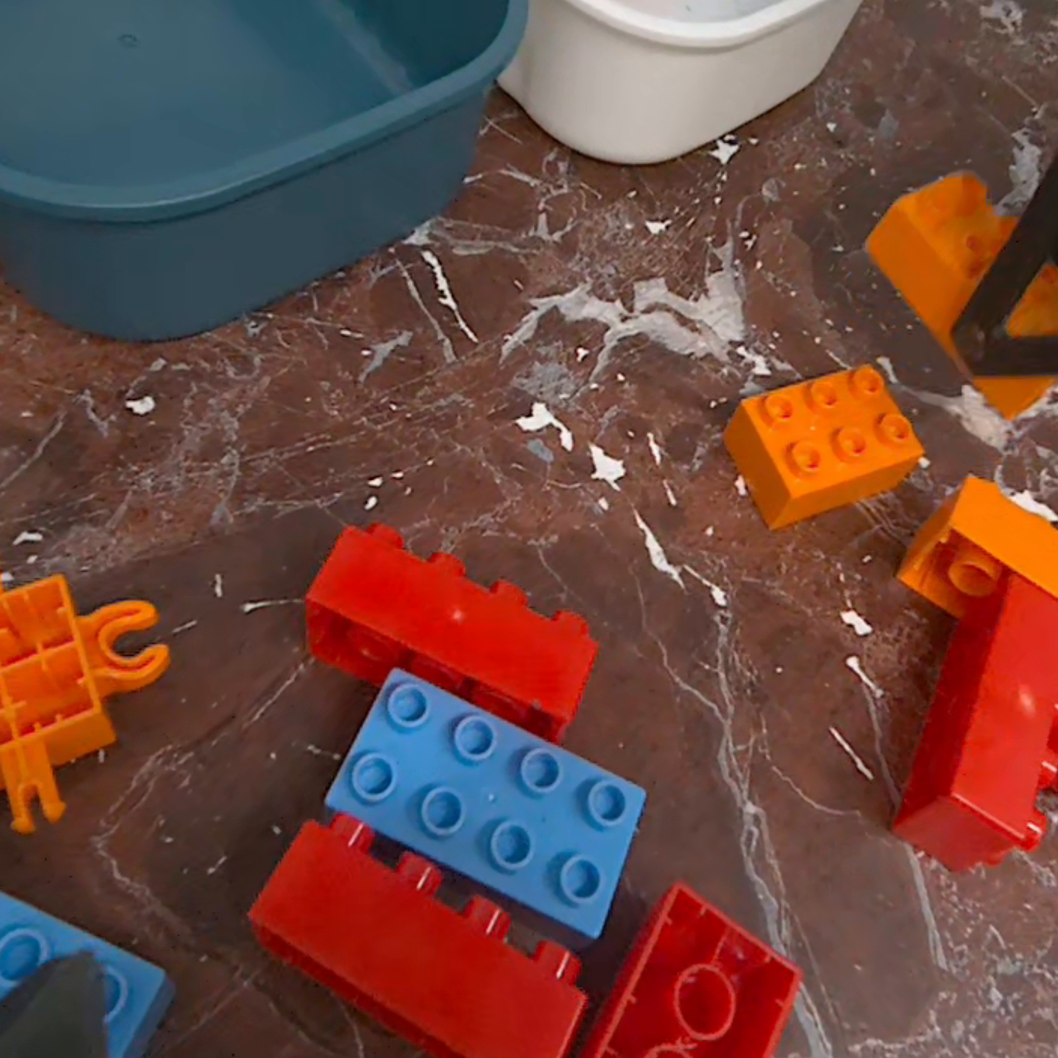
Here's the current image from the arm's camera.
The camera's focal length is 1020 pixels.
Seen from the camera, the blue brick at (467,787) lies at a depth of 22.1 centimetres.
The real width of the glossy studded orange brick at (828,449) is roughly 3.5 centimetres.
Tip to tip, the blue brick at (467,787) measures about 6.3 centimetres.
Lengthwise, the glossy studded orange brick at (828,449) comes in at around 5.0 centimetres.
